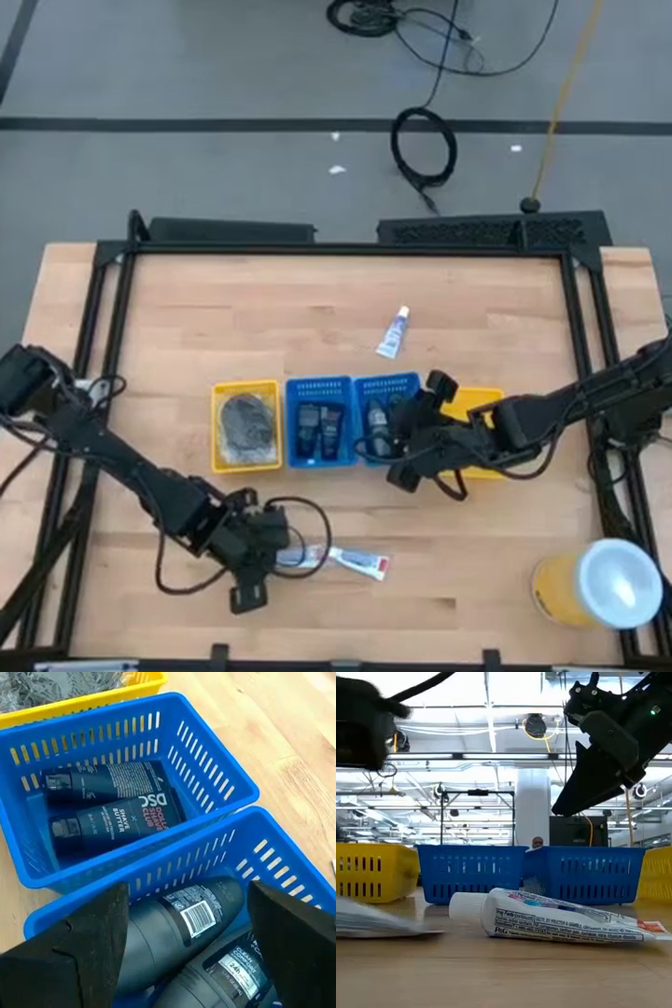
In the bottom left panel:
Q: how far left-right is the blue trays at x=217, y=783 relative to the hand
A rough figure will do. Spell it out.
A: right by three centimetres
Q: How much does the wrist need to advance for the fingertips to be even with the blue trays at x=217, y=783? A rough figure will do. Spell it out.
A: thirteen centimetres
